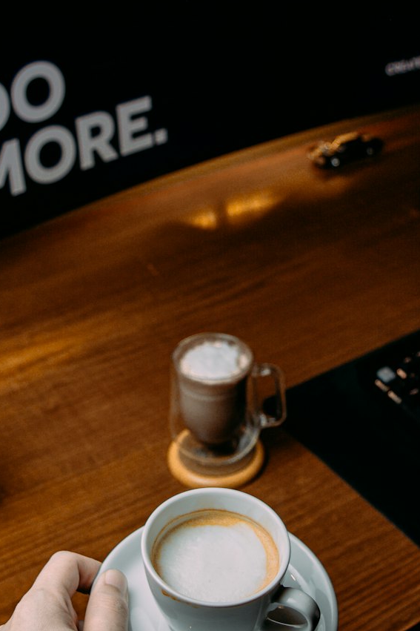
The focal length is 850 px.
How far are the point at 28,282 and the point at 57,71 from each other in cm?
33

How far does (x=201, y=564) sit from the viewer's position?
622mm

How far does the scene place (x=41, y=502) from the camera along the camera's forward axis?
79cm

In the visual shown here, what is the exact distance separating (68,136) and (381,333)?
417 mm

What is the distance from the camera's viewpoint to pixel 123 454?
0.84 meters

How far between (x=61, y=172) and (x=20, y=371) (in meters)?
0.22

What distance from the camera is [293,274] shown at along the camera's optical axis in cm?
109

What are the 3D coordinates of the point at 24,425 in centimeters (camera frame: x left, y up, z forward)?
(19, -11, 87)

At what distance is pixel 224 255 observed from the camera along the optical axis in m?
1.13

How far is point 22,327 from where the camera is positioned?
1.01m

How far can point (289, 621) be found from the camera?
62 cm

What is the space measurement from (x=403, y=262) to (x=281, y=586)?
23.1 inches

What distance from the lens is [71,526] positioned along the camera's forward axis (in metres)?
0.76

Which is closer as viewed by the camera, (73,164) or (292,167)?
(73,164)

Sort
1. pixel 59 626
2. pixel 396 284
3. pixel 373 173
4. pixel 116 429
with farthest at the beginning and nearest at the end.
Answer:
pixel 373 173, pixel 396 284, pixel 116 429, pixel 59 626

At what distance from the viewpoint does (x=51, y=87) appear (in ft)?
2.77

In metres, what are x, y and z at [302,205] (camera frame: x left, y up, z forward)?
(-0.13, 0.16, 1.23)

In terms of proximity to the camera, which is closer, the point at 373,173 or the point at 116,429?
the point at 116,429

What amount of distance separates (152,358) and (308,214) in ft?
1.23

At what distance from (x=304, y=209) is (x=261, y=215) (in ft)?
0.21

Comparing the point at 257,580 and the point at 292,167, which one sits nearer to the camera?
the point at 257,580

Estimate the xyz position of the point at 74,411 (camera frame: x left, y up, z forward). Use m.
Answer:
(0.14, -0.10, 0.89)

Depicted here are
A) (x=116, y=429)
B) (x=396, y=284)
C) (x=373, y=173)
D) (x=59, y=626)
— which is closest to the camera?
(x=59, y=626)
